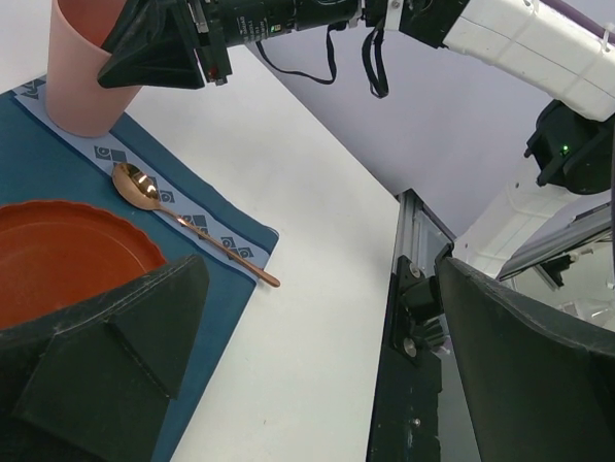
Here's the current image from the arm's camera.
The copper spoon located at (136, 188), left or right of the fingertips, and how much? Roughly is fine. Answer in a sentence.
The left/right gap between the gripper fingers and the copper spoon located at (136, 188) measures 19 centimeters to the left.
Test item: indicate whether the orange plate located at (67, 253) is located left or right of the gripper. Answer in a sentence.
Relative to my fingers, the orange plate located at (67, 253) is on my left.
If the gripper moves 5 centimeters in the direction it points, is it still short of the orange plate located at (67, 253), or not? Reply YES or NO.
YES
